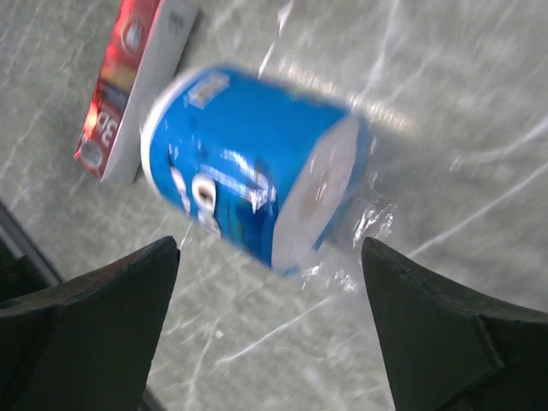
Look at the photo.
lateral correction for the blue-and-white paper towel roll = 7 mm left
the blue-and-white paper towel roll distance along gripper axis = 44 mm
